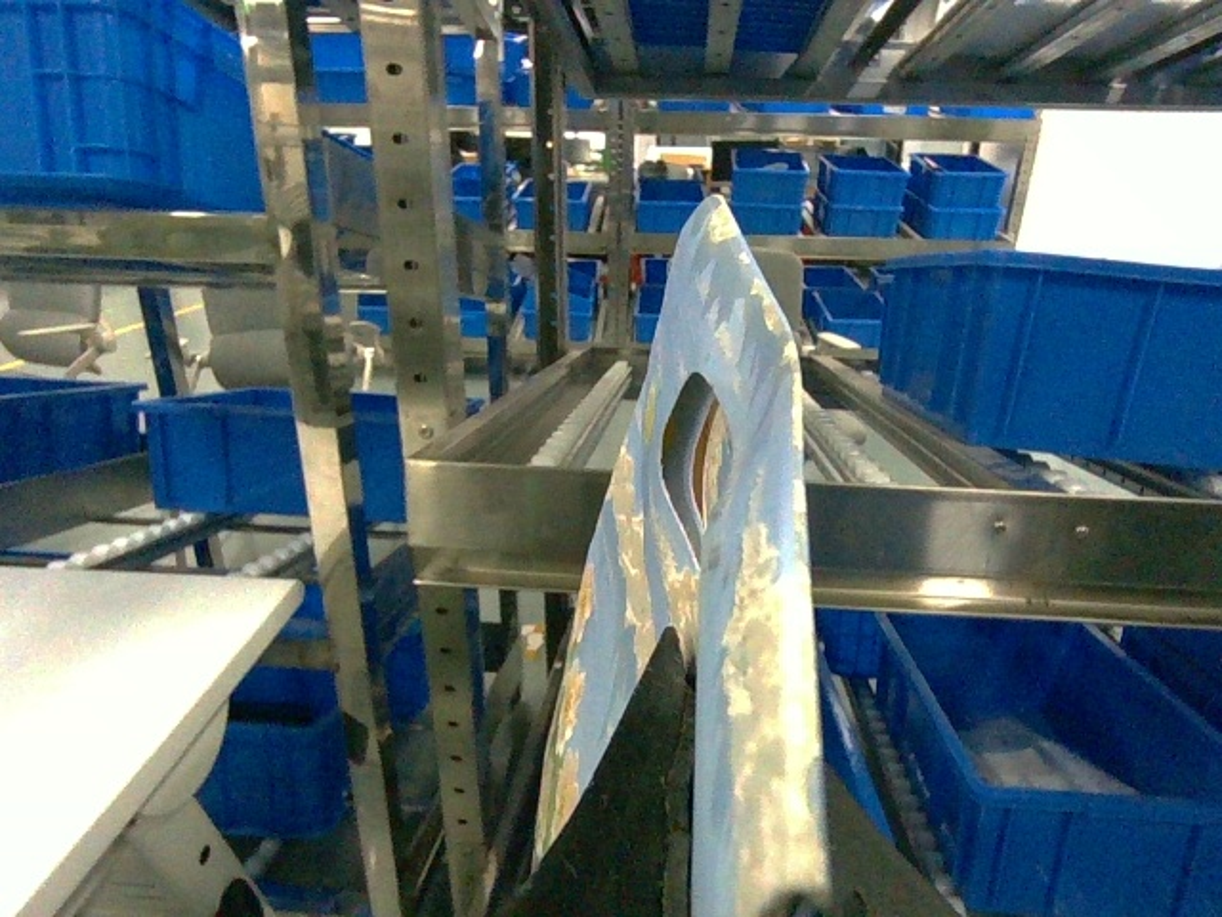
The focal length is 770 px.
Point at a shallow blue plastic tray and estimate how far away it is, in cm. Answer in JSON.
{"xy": [1024, 352], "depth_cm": 65.5}
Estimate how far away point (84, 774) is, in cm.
52.1
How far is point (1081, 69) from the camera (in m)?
1.138
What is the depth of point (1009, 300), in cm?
64.8
